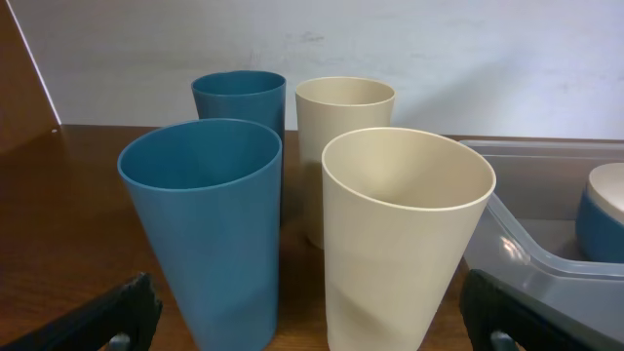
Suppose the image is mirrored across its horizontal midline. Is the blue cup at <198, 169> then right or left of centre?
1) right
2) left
2

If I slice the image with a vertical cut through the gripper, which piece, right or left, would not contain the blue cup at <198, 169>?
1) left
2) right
2

